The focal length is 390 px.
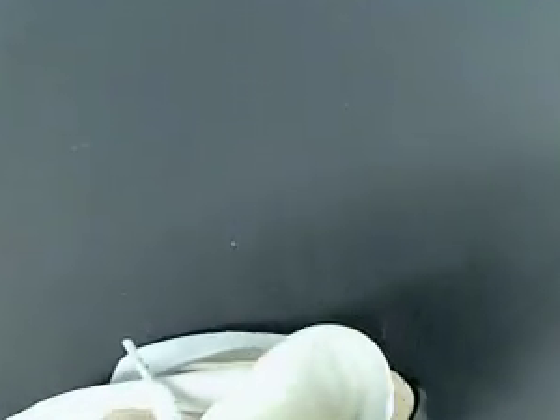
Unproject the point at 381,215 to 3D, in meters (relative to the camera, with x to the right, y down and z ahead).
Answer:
(0.047, 0.002, 0.180)

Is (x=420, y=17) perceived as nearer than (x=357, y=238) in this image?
No

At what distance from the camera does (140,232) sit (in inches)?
6.54

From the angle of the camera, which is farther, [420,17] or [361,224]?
[420,17]

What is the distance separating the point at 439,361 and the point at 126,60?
220mm

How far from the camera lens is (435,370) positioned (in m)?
0.166

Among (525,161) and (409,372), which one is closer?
(409,372)

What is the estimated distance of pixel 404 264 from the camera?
176 millimetres

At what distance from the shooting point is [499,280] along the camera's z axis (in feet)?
0.592

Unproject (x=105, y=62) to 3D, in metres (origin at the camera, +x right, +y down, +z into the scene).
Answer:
(-0.094, -0.080, 0.183)

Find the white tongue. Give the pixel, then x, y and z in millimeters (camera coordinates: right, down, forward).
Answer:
(282, 402), at (-1, 60, 114)

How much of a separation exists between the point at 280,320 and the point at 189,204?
0.065 m

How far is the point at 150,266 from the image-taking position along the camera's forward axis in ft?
0.536

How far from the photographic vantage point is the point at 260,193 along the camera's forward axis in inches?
6.92

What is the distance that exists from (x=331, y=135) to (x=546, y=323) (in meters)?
0.160

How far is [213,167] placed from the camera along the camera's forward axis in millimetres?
176

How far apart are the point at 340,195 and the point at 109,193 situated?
107 millimetres

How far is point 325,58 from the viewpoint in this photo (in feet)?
0.645
